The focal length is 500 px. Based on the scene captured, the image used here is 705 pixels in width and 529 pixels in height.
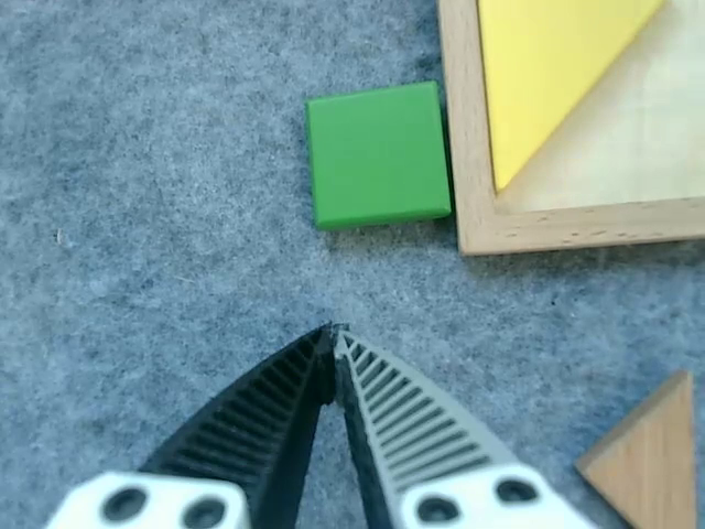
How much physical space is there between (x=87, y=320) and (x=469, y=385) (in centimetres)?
10.6

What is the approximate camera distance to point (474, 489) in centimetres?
7.3

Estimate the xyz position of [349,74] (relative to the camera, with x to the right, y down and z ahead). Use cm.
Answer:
(-0.1, -5.2, 13.6)

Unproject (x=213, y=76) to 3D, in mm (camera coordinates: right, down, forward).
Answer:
(-39, -53, 141)

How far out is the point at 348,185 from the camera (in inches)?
4.87

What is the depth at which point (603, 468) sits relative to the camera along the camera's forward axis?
0.376 ft

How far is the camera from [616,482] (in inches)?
4.48

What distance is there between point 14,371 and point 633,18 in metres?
0.188

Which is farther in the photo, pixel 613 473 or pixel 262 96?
pixel 262 96

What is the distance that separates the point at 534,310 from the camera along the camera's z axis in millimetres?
125

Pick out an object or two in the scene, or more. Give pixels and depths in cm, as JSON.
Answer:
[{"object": "square wooden tray", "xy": [463, 132], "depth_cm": 12.2}, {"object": "green square", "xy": [377, 154], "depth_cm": 12.3}, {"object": "yellow triangle", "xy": [551, 66], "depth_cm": 12.1}, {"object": "plain wooden triangle", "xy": [650, 456], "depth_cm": 11.3}]

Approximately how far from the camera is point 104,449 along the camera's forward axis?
0.447 feet

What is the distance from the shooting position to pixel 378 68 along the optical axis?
135 millimetres

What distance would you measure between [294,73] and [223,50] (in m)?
0.022

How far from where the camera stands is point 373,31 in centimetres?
13.6

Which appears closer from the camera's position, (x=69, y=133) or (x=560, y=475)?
(x=560, y=475)

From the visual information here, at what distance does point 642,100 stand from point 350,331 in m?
0.093
